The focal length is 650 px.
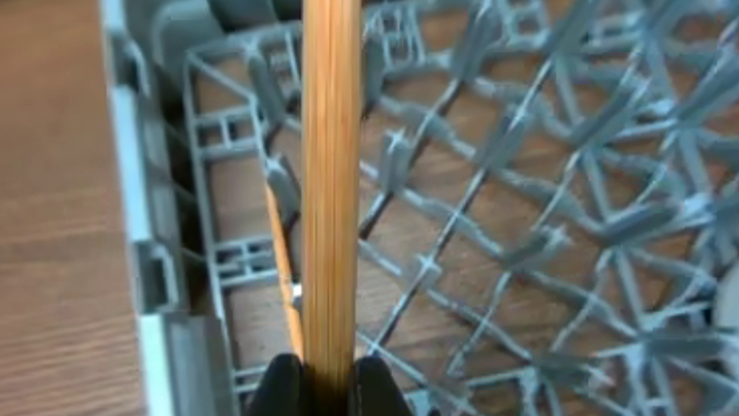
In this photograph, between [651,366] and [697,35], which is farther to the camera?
[697,35]

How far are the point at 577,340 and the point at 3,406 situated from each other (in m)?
0.30

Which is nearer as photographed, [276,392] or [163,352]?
[276,392]

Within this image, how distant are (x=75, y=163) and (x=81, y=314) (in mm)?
87

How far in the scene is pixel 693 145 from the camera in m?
0.36

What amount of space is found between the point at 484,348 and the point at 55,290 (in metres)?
0.23

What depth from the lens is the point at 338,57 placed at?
8.0cm

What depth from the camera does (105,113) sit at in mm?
377

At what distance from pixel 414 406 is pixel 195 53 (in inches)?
8.79

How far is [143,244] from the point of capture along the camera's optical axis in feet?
0.85

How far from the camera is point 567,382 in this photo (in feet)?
1.09

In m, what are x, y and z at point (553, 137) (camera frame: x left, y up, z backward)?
(-0.101, 0.039, -0.365)

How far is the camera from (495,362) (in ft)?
1.11

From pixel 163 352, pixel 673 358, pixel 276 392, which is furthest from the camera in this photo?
pixel 673 358

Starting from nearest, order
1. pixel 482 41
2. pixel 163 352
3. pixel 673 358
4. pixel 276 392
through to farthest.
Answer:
pixel 276 392, pixel 163 352, pixel 673 358, pixel 482 41

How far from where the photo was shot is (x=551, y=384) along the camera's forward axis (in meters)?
0.33

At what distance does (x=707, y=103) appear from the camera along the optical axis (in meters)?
0.36

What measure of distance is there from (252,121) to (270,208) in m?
0.05

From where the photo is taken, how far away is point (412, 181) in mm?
364

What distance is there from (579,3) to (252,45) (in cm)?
18.7

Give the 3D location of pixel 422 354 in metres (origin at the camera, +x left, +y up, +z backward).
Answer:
(-0.026, -0.074, -0.341)

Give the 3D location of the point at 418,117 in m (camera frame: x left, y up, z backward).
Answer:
(-0.027, 0.051, -0.369)

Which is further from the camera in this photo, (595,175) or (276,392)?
(595,175)
